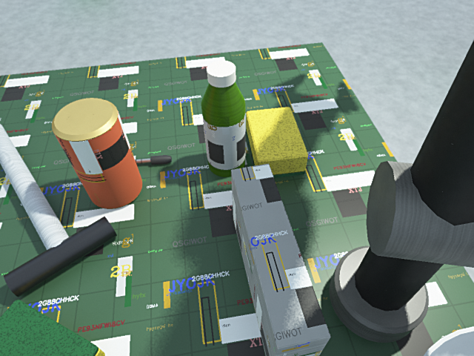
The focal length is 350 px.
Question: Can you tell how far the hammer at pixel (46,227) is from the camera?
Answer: About 38.5 cm from the camera.

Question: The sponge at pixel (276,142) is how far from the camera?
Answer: It's about 44.9 cm away.

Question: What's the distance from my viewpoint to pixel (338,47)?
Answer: Approximately 226.4 cm.

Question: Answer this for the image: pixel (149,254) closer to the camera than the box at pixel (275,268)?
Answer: No

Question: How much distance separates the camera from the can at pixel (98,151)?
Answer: Approximately 35.5 cm.

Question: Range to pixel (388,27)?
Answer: It's roughly 241.5 cm from the lens.

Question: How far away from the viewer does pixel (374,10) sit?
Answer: Roughly 259.1 cm from the viewpoint.

